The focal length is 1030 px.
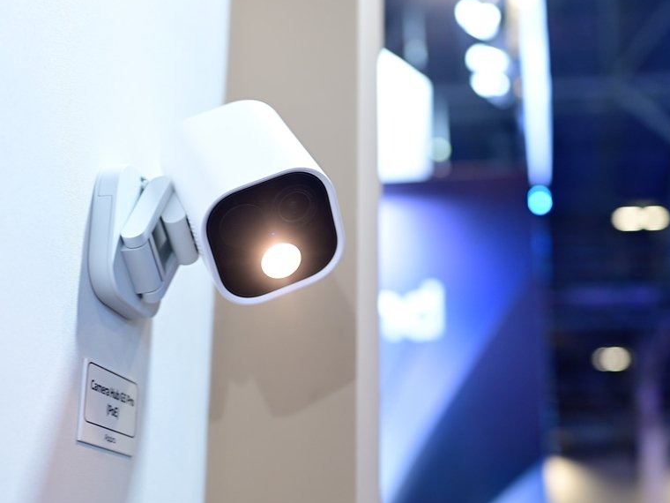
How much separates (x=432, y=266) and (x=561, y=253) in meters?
8.99

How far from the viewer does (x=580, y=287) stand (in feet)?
42.7

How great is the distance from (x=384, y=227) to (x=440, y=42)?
4.61 metres

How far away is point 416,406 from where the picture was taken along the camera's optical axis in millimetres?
3830

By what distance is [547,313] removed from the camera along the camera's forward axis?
43.7 feet

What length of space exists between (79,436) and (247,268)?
0.88 feet

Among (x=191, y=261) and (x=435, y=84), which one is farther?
(x=435, y=84)

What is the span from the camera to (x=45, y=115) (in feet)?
3.72

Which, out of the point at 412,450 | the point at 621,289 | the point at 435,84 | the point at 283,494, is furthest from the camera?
the point at 621,289

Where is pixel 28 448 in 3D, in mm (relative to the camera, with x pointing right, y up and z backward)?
(-309, -199, -1061)

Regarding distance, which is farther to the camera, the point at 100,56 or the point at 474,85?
the point at 474,85

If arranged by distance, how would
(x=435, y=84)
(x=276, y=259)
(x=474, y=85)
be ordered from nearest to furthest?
(x=276, y=259) → (x=474, y=85) → (x=435, y=84)

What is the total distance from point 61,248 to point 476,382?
2.82m

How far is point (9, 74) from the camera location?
1060 millimetres

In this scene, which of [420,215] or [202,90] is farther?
[420,215]

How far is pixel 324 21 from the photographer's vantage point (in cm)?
177

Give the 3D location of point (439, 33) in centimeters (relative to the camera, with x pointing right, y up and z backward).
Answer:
(84, 175, -824)

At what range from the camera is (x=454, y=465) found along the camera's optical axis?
3739 mm

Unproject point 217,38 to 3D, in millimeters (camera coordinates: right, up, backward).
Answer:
(-198, 358, -1748)

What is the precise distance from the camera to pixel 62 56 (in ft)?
3.86

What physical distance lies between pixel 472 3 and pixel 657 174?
6.06 m

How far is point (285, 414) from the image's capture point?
1.58 m

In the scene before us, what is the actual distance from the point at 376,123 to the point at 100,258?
0.77 metres
